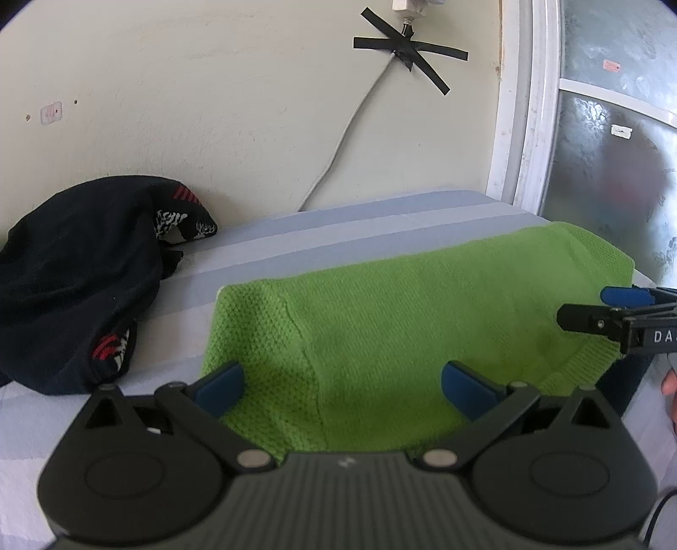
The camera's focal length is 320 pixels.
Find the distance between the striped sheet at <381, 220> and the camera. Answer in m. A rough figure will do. about 0.40 m
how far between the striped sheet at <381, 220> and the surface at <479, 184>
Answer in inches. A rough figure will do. about 13 in
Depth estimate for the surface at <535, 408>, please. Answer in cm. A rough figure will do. about 8 cm
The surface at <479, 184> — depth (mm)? about 593 mm
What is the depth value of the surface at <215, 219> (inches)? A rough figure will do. about 16 in
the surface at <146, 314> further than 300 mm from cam nope
